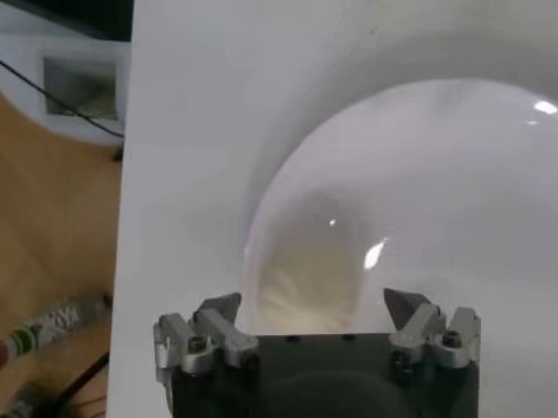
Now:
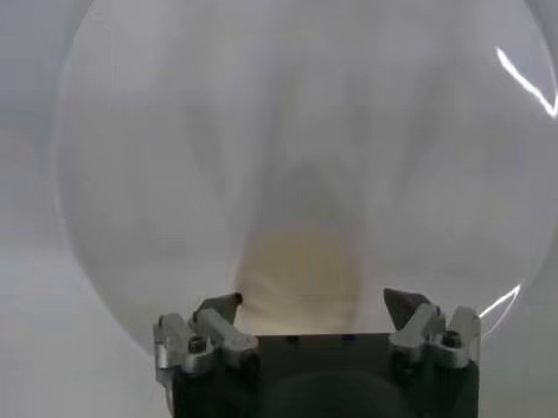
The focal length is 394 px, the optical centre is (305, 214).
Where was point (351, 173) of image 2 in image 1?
[460, 296]
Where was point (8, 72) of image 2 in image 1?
[212, 204]
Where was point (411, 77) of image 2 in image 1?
[519, 223]
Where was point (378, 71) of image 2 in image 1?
[490, 217]
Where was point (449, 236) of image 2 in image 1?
[544, 356]
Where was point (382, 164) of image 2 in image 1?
[487, 291]
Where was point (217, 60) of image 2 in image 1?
[360, 204]
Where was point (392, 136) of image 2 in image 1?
[498, 269]
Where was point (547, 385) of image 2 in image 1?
out of view
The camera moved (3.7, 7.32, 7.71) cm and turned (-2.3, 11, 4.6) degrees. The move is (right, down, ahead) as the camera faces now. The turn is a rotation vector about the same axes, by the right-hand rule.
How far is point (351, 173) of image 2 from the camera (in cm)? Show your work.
Match in image 1: (460, 296)
Lens distortion: small
Corrected for the turn = (460, 296) rotated by (2.3, -11, -4.6) degrees = (382, 267)
Disparity in y = 267 - 173 = 94 px
Pixels from centre = 267 - 214 = 53 px
Depth = (focal length · move down - pixels from centre · move ahead) / disparity = (394 · 7.32 - 53 · 7.71) / 94 = (2884.08 - 408.63) / 94 = 2475.45 / 94 = 26.3 cm
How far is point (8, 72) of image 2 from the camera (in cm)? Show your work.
Match in image 1: (212, 204)
Lens distortion: small
Corrected for the turn = (212, 204) rotated by (2.3, -11, -4.6) degrees = (126, 198)
Disparity in y = 198 - 72 = 126 px
Pixels from centre = 198 - 214 = -16 px
Depth = (focal length · move down - pixels from centre · move ahead) / disparity = (394 · 7.32 - (-16) · 7.71) / 126 = (2884.08 - (-123.36)) / 126 = 3007.44 / 126 = 23.9 cm
